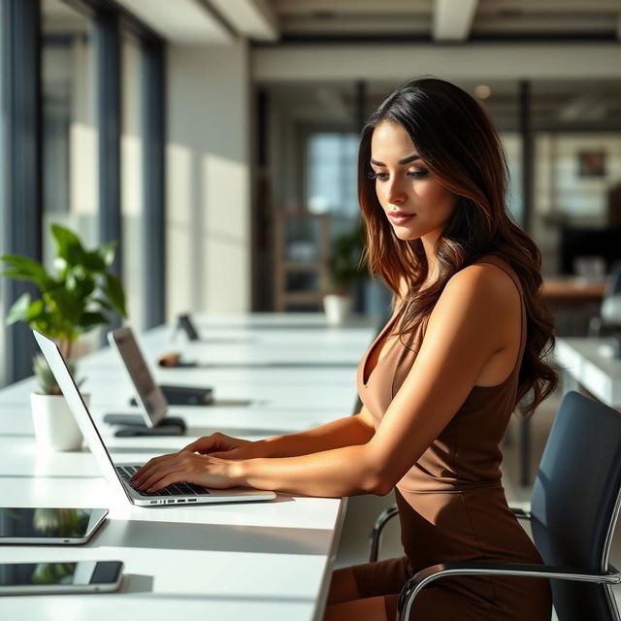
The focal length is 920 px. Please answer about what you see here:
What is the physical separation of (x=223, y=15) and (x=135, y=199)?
1.51 metres

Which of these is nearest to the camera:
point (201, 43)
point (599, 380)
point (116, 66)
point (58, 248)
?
point (58, 248)

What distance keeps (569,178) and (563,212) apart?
1.09 ft

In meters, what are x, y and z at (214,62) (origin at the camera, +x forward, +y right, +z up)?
(7.30, -0.76, 1.97)

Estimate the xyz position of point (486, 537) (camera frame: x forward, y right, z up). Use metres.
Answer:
(1.50, 0.29, -0.37)

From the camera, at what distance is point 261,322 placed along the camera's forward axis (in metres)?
5.38

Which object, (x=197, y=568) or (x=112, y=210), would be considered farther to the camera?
(x=112, y=210)

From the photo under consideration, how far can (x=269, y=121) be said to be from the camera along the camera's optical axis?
8.02 meters

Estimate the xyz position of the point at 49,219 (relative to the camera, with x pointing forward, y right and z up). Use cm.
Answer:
(492, -140, 49)

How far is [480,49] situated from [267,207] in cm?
219

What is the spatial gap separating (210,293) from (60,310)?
16.9 feet

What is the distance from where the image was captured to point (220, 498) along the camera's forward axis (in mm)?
1550

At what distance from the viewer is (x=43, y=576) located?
46.4 inches

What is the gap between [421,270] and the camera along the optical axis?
1.90 metres

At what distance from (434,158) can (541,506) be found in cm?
80

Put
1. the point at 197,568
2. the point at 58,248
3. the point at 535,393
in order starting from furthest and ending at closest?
the point at 58,248 → the point at 535,393 → the point at 197,568

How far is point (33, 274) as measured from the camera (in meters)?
2.31

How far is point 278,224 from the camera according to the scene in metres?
7.91

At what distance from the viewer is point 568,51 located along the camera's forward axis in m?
7.41

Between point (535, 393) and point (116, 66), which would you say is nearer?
point (535, 393)

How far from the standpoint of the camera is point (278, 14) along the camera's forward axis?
23.9 feet

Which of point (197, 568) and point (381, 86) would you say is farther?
point (381, 86)

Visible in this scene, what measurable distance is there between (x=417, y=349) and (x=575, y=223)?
7706mm
